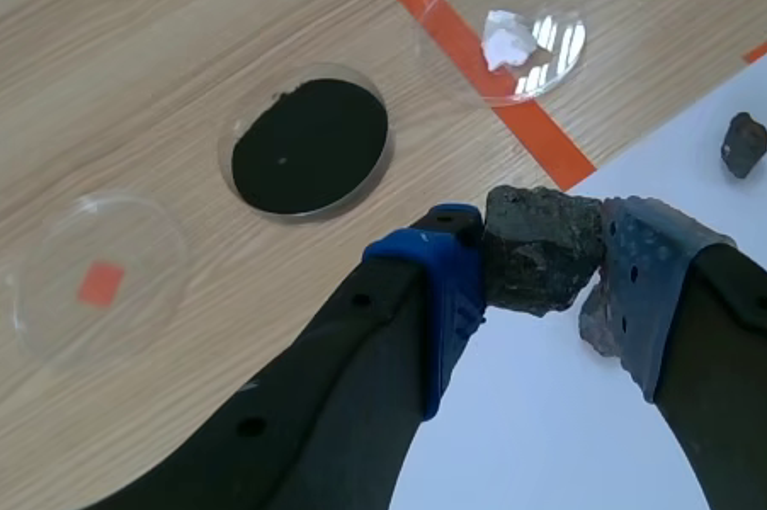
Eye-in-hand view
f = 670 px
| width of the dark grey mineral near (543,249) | 25 millimeters |
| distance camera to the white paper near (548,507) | 263 millimeters |
